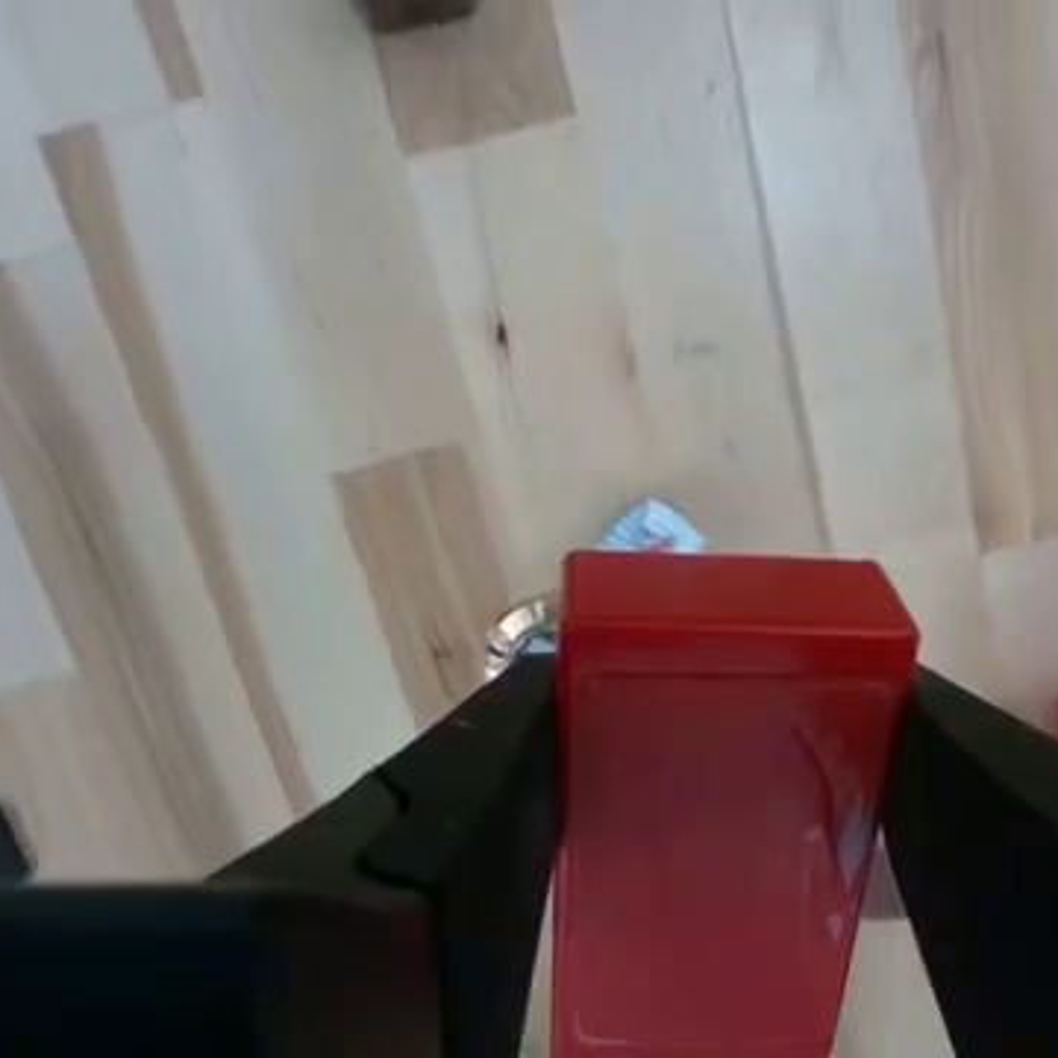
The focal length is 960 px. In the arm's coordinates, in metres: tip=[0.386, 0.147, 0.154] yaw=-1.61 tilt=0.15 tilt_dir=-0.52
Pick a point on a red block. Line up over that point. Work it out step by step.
Red block: pixel (730, 777)
Spot straight below the gripper: (721, 699)
Gap right in the picture ≈ -0.002 m
Gap up in the picture ≈ -0.002 m
Picture right, in the arm's axes = (cos(yaw), sin(yaw)) = (cos(-1.61), sin(-1.61)) = (-0.039, -0.999)
Picture up, in the arm's axes = (-sin(yaw), cos(yaw)) = (0.999, -0.039)
Move = gap right · picture right + gap up · picture up = -0.002 · (-0.039, -0.999) + (-0.002) · (0.999, -0.039) = (-0.002, 0.002) m
Goal = tip + move = (0.386, 0.147) + (-0.002, 0.002) = (0.384, 0.149) m
Length of the move = √((-0.002)² + 0.002²) = 0.003 m
Lined up before moving (within 0.02 m)? 0.003 < 0.02, so yes
